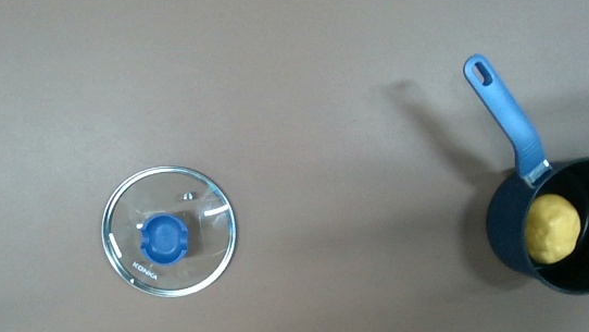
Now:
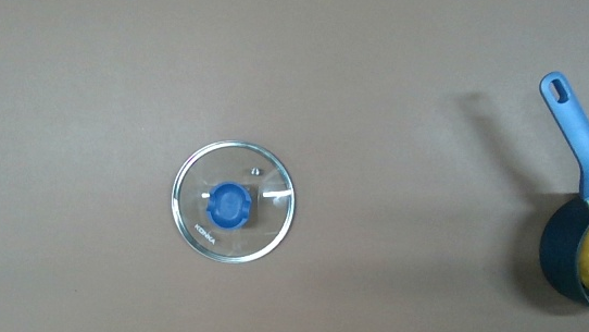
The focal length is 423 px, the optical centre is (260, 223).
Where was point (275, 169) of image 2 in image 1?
[209, 190]
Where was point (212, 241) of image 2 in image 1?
[154, 277]
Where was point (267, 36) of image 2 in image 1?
[178, 48]
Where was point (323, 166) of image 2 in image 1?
[259, 178]
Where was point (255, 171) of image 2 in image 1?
[188, 196]
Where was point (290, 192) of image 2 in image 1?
[229, 211]
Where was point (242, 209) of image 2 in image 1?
[180, 240]
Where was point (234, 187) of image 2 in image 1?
[166, 219]
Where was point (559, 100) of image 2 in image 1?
[483, 83]
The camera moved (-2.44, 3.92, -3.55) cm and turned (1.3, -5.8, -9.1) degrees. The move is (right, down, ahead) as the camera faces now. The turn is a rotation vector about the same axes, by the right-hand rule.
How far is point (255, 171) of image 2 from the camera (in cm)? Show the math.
Same point in image 1: (188, 196)
Lens distortion: small
Without the rotation = (188, 196) rotated by (-1.3, 5.8, 9.1) degrees = (236, 198)
Shift in y = 198 - 171 = 27 px
Pixels from centre = 198 - 223 = -25 px
Depth = (focal length * move down - pixels from centre * move ahead) / shift = (423 * 3.92 - (-25) * (-3.55)) / 27 = (1658.16 - 88.75) / 27 = 1569.41 / 27 = 58.1 cm
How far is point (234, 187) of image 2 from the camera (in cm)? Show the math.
Same point in image 1: (166, 219)
Lens distortion: small
Without the rotation = (166, 219) rotated by (-1.3, 5.8, 9.1) degrees = (211, 217)
Shift in y = 217 - 187 = 30 px
Pixels from centre = 217 - 223 = -6 px
Depth = (focal length * move down - pixels from centre * move ahead) / shift = (423 * 3.92 - (-6) * (-3.55)) / 30 = (1658.16 - 21.3) / 30 = 1636.86 / 30 = 54.6 cm
